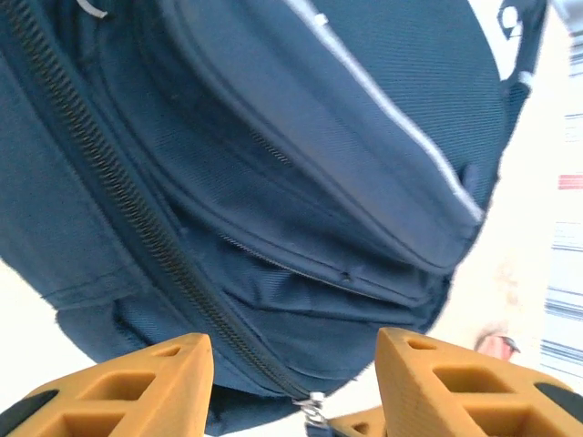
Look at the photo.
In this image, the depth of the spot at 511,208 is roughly 453 millimeters.
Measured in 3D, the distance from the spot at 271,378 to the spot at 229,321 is 26 millimeters.
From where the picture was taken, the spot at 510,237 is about 460 millimeters away.
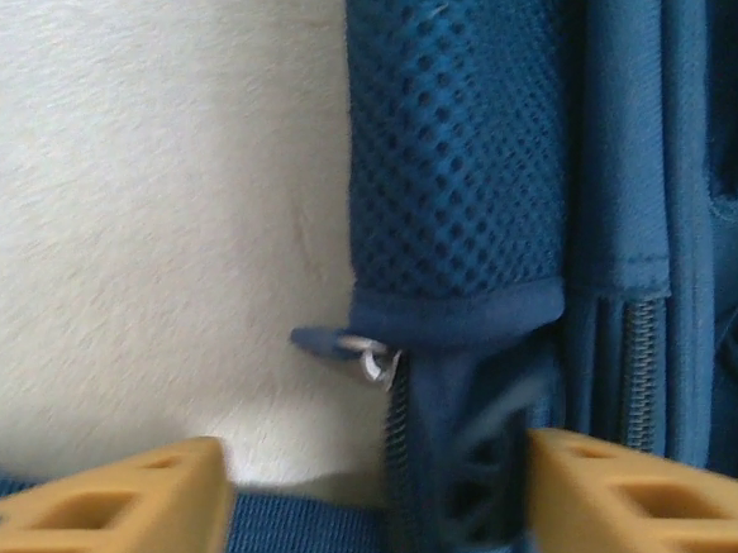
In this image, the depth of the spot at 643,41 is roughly 86 millimeters.
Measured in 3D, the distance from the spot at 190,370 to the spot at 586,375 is 80 millimeters.
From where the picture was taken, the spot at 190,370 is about 102 millimeters away.
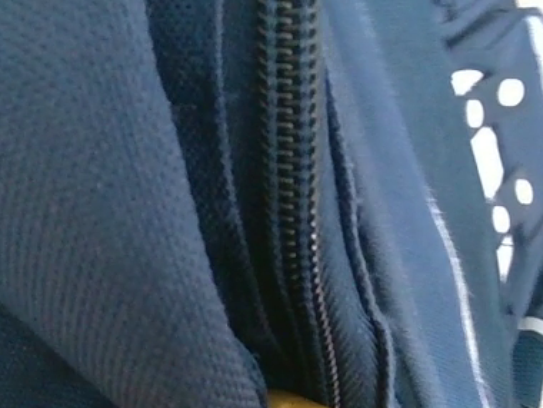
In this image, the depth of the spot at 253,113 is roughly 66 millimeters.
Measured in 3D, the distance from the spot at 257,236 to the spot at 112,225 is 24 millimeters.
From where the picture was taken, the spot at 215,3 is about 62 millimeters away.
